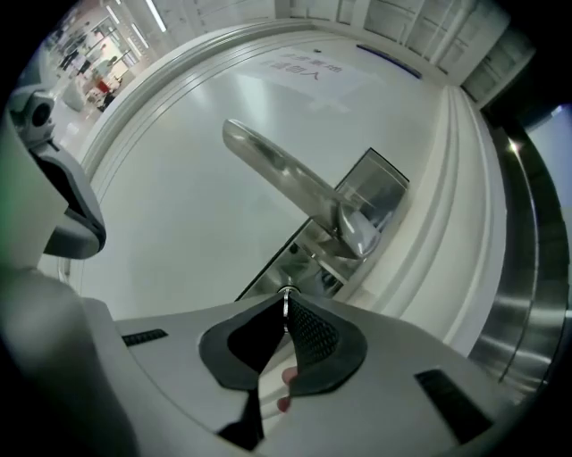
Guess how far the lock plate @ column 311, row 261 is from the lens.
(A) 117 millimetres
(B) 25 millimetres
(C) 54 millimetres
(A) 117 millimetres
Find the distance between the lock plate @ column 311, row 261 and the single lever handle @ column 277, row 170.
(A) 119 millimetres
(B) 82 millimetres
(B) 82 millimetres
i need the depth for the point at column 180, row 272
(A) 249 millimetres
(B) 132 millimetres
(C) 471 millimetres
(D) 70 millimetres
(B) 132 millimetres
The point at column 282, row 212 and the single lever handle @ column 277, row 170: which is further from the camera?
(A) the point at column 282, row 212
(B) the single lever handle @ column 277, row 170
(A) the point at column 282, row 212
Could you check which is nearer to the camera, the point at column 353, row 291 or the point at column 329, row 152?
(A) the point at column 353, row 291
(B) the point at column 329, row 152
(A) the point at column 353, row 291
